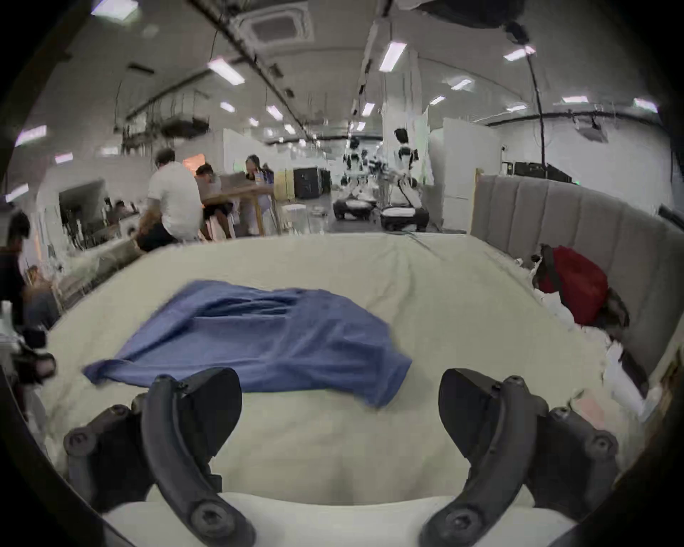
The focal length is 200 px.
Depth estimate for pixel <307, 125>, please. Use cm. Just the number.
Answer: 639.6
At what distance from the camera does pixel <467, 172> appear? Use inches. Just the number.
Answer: 91.9
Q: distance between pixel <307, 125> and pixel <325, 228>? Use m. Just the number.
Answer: 5.936
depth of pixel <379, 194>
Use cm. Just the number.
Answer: 377.4
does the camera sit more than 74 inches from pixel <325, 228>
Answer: yes
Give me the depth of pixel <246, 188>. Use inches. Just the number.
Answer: 62.8
